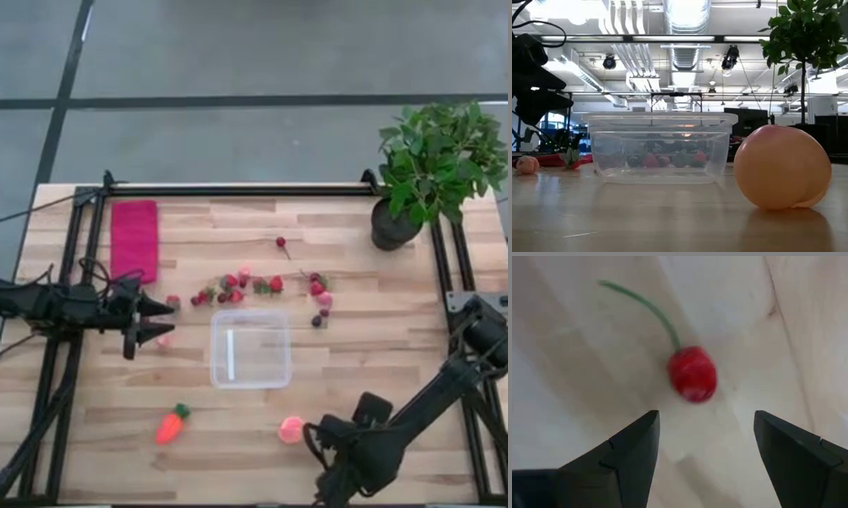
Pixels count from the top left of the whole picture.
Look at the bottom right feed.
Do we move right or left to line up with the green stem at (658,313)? Left
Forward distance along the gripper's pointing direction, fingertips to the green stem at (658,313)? About 9 millimeters
